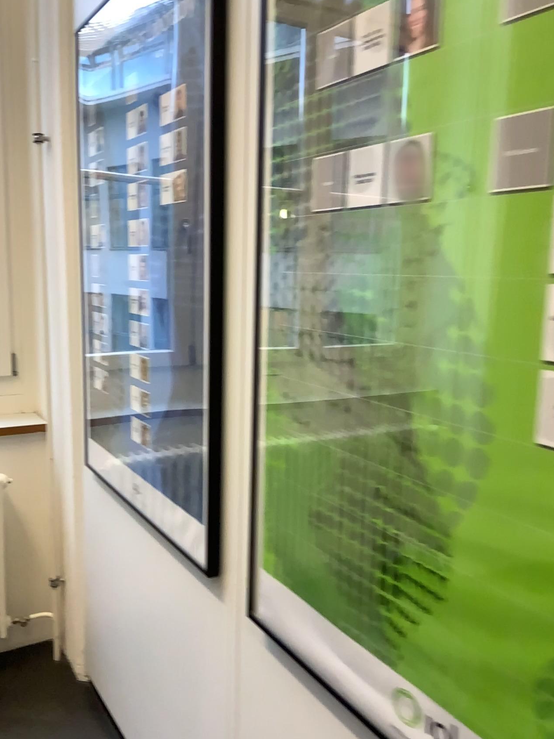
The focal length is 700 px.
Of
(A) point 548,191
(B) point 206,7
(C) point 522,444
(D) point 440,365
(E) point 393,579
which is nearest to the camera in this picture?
(A) point 548,191

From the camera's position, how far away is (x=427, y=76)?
32.3 inches

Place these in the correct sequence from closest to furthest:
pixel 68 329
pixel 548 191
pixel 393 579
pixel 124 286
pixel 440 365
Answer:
1. pixel 548 191
2. pixel 440 365
3. pixel 393 579
4. pixel 124 286
5. pixel 68 329

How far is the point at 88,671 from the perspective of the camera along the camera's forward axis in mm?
2454

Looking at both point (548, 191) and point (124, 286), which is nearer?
point (548, 191)

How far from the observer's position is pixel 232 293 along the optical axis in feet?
4.29

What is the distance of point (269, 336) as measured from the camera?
114 centimetres

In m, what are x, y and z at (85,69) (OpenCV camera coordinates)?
(-0.53, -0.82, 1.91)

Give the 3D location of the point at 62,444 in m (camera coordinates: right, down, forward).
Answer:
(-0.72, 0.25, 2.34)

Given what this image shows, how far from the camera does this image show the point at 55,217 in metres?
2.10

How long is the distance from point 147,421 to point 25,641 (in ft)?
4.88

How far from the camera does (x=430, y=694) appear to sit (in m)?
0.87

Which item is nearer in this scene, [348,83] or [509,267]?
[509,267]

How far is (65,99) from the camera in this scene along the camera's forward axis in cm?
209

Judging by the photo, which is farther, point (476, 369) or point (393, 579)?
point (393, 579)

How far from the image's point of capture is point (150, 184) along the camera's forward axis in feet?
5.24

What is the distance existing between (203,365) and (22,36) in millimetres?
1814

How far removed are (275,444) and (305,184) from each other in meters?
0.42

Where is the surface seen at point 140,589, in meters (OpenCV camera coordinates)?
(-0.37, 0.59, 1.88)

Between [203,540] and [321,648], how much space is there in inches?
18.7

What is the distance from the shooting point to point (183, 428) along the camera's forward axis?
150 cm

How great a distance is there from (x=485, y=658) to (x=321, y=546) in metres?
0.33

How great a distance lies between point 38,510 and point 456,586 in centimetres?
215
